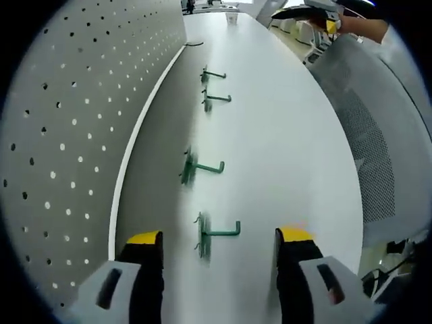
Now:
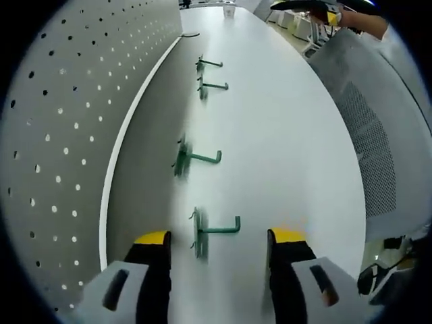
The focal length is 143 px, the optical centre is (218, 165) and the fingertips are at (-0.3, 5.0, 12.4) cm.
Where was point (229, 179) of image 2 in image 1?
[231, 187]
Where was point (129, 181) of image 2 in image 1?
[139, 189]
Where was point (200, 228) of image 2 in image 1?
[204, 231]
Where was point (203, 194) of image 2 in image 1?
[207, 200]
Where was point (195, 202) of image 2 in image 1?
[200, 208]
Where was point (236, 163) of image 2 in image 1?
[238, 172]
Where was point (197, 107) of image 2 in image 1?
[202, 119]
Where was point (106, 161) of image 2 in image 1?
[116, 171]
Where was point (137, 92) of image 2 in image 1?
[144, 104]
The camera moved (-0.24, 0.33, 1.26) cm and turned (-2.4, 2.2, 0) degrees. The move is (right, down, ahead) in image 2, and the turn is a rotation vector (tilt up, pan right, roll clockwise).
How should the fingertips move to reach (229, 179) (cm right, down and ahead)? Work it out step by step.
Same point in image 1: (231, 187)
Lens distortion: small
With the camera's turn undone = (231, 187) rotated by (2.4, -2.2, 0) degrees = (225, 181)
Parallax in x = 225 - 229 = -4 px, too small to triangulate
Depth by eye ≈ 14.0 cm
Right of the camera = (x - centre x) × depth / focal length = (229 - 218) × 14.0 / 143 = 1.1 cm
Down from the camera = (y - centre y) × depth / focal length = (179 - 165) × 14.0 / 143 = 1.4 cm
From the fingertips = (right, down, depth) - fingertips = (1.1, 1.4, 14.0) - (-0.3, 5.0, 12.4) = (1.4, -3.6, 1.6) cm
Between the fingers? no
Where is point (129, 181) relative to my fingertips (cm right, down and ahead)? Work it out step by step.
Same point in image 1: (139, 189)
Lens distortion: too large to triangulate
Depth by eye ≈ 13.8 cm
Right of the camera ≈ -9.9 cm
Down from the camera ≈ 1.9 cm
From the fingertips = (right, down, depth) - fingertips = (-9.9, 1.9, 13.8) - (-0.3, 5.0, 12.4) = (-9.6, -3.1, 1.4) cm
Between the fingers? no
